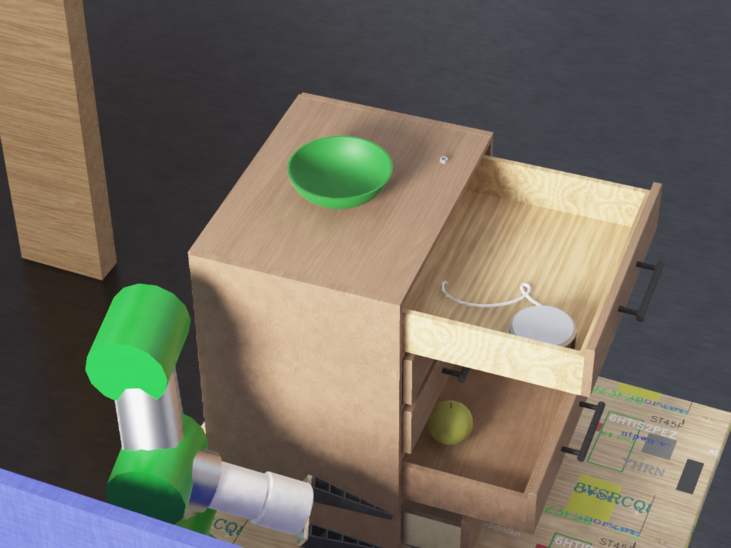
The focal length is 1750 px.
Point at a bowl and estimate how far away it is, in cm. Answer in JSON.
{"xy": [340, 171], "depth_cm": 236.5}
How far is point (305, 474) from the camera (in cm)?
243.2
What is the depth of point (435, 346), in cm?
221.2
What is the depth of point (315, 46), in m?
4.738
